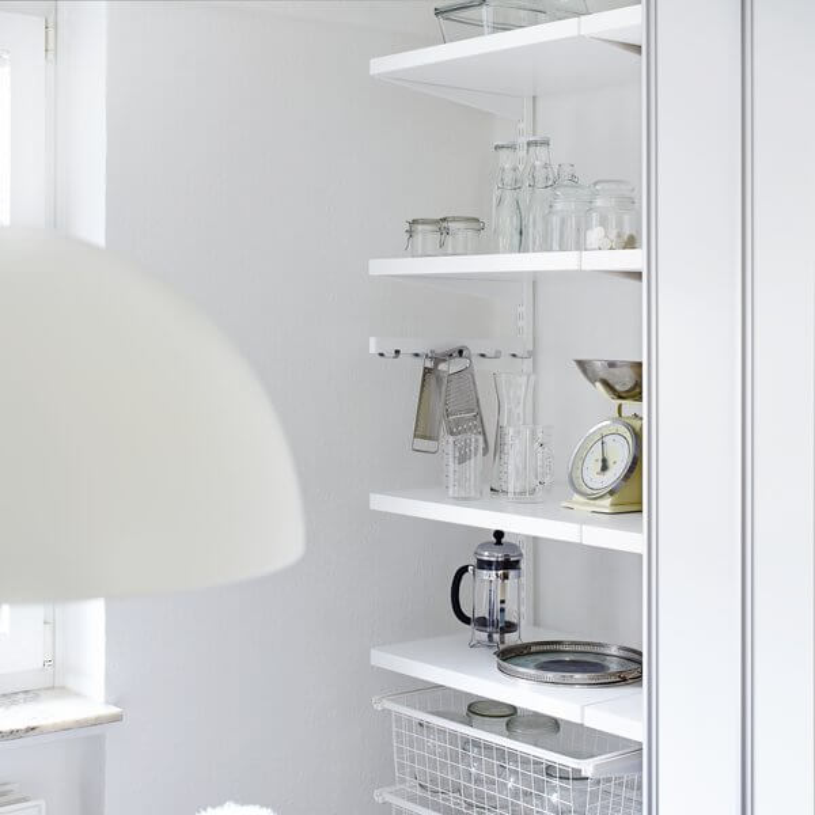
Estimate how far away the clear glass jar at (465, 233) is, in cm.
261.1
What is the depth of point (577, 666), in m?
2.51
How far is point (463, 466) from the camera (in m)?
2.61
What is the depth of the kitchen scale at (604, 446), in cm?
235.2
